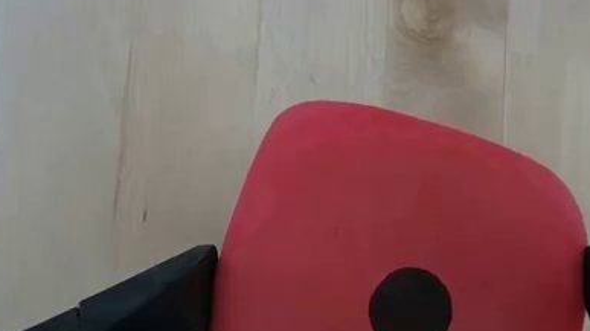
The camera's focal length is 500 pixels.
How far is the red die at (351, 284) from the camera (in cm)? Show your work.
Physical span ≈ 7.6 cm
Endpoints: (222, 261), (581, 326)
Apparent span = √((581 - 222)² + (326 - 261)²) = 365 px
Distance = focal length · physical span / apparent span = 500 · 7.6 / 365 = 10.4 cm
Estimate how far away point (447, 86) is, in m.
0.171
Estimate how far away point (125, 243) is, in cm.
15.9
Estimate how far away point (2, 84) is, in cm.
15.6
